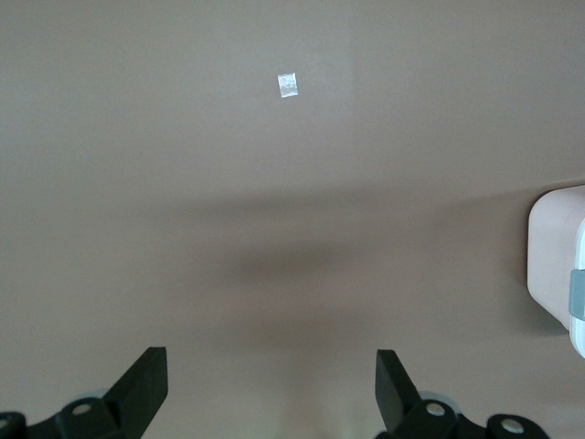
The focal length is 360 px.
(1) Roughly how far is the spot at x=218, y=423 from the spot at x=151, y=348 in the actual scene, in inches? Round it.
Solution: Close to 24 in.
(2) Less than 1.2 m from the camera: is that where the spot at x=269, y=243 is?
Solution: yes
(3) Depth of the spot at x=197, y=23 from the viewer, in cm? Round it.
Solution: It's roughly 47 cm from the lens.
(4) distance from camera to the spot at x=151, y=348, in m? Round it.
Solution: Its depth is about 0.15 m.
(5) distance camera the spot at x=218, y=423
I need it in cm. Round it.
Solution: 65 cm from the camera.
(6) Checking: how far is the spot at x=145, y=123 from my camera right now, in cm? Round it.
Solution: Somewhere near 51 cm.
